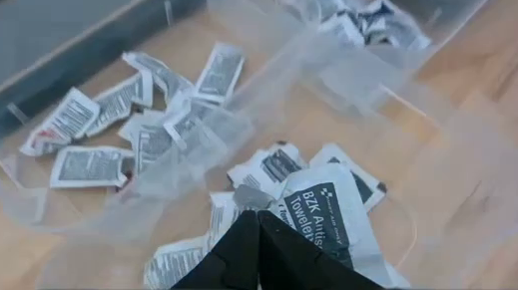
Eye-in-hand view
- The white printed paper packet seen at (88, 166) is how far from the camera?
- 22.1 cm
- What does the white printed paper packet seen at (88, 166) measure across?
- 2.8 cm
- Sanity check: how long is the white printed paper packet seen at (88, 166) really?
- 4.9 cm
